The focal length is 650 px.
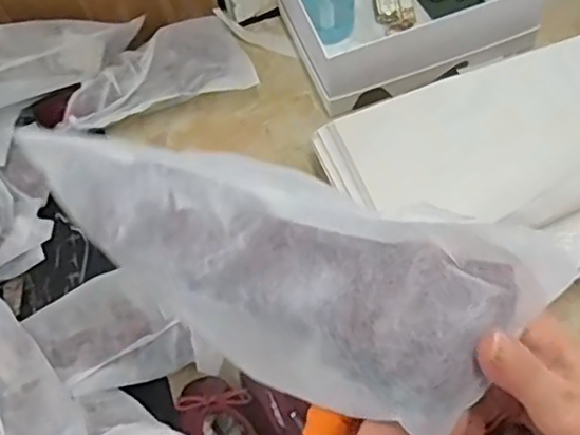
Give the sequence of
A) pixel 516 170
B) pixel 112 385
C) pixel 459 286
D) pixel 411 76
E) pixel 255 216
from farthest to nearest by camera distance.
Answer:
pixel 411 76 → pixel 516 170 → pixel 112 385 → pixel 255 216 → pixel 459 286

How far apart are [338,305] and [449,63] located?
2.075ft

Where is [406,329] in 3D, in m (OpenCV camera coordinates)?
(0.049, 0.047, 0.279)

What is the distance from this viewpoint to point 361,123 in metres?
0.753

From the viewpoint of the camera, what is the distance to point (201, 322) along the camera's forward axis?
1.098ft

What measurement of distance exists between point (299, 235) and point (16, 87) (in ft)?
1.779

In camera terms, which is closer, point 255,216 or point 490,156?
point 255,216

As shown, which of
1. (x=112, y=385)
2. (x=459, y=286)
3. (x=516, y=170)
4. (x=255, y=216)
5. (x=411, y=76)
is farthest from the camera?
(x=411, y=76)

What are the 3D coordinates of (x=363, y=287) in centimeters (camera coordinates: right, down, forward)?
(3.3, 3.0, 28.8)

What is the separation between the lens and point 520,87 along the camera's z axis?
76.3cm

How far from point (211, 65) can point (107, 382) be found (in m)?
0.390

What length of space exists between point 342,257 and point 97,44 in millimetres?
638

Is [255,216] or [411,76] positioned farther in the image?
[411,76]

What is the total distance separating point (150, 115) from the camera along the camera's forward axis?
85.9cm

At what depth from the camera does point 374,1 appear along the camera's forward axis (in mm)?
894

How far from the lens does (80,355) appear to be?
2.233 feet

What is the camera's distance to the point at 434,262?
0.282m

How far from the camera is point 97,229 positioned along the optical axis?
13.85 inches

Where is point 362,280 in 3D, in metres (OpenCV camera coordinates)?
(0.033, 0.027, 0.290)

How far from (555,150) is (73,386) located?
59.1 cm

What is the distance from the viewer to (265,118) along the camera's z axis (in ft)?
2.770

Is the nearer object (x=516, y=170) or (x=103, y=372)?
(x=103, y=372)

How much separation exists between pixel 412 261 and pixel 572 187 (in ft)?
1.811
